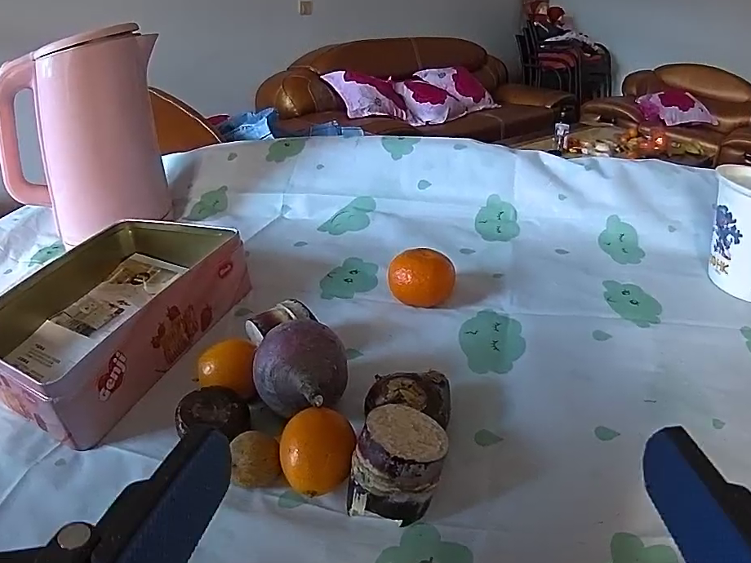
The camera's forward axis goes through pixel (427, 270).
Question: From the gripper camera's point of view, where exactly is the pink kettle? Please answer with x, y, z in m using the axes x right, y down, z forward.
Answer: (-0.333, -0.194, 0.365)

